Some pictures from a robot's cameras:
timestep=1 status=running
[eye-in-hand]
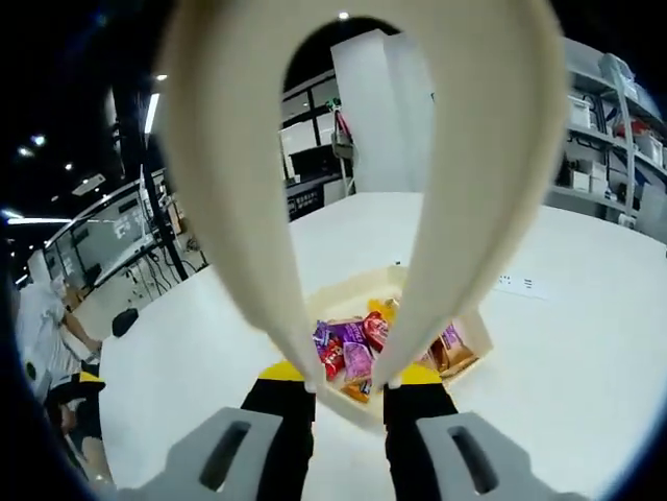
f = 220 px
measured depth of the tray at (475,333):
181 millimeters
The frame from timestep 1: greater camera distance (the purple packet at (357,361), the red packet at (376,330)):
the red packet
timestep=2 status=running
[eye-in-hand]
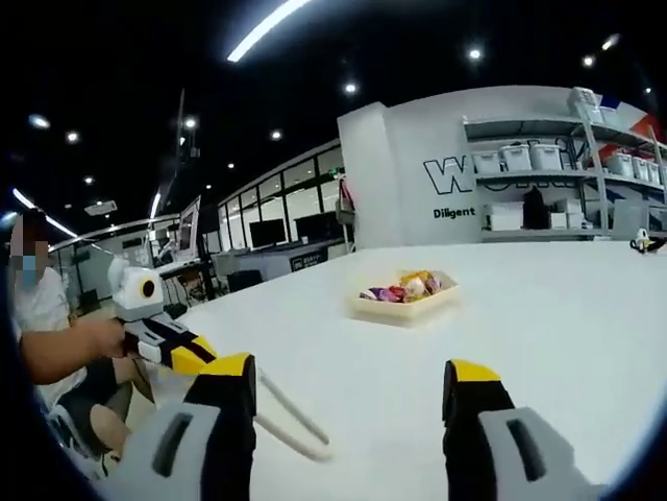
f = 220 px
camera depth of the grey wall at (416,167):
2569 millimeters
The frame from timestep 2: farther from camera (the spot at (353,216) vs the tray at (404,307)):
the spot at (353,216)
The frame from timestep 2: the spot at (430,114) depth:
2277 millimeters
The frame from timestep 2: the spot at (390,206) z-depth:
2601 millimeters
